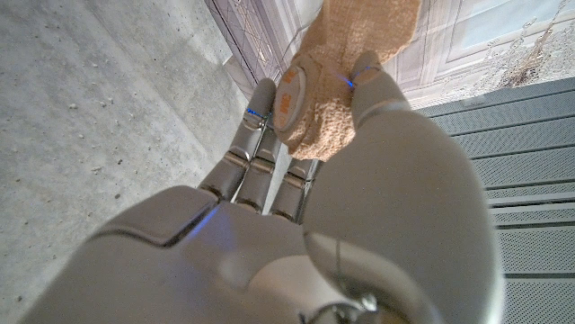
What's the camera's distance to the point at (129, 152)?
376 millimeters
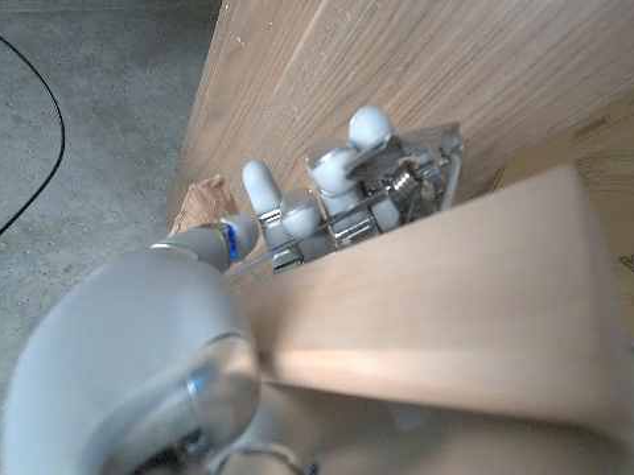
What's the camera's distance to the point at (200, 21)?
1136 millimeters
